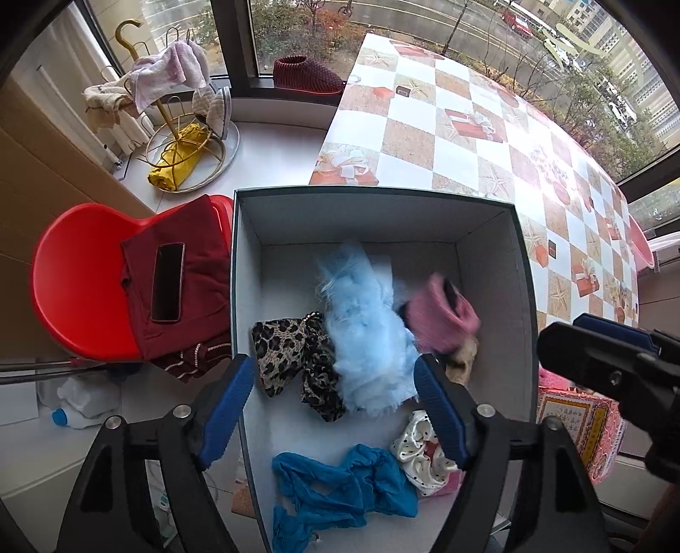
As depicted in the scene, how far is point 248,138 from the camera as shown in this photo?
2.828 feet

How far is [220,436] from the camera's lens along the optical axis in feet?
0.242

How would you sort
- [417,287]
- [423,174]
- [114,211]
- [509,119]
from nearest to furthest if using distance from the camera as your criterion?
[417,287]
[423,174]
[509,119]
[114,211]

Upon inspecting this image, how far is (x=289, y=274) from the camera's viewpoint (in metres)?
0.233

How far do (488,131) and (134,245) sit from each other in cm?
70.4

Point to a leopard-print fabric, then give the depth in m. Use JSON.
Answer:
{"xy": [283, 351], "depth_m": 0.179}

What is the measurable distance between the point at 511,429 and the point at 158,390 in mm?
957

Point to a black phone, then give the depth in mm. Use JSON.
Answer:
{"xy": [168, 283], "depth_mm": 452}

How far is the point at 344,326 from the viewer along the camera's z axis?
0.161m

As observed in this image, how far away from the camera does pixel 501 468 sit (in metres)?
0.045

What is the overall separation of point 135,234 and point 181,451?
1.915ft

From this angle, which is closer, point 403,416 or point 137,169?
point 403,416

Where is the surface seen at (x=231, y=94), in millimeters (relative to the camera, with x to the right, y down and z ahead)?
(-381, -730, 718)

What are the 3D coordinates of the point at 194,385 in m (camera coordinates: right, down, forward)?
(-0.443, 0.304, 0.713)

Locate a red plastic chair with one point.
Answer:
[72,277]

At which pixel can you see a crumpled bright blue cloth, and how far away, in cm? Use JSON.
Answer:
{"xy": [340, 485], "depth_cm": 16.9}

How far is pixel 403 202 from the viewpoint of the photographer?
0.165 m

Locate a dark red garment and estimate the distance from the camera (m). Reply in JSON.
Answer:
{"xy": [200, 289], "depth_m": 0.456}

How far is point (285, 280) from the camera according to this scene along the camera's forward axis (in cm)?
23.2

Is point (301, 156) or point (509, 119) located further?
point (301, 156)

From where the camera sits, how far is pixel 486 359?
0.677 ft

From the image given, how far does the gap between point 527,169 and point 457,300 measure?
0.300 meters
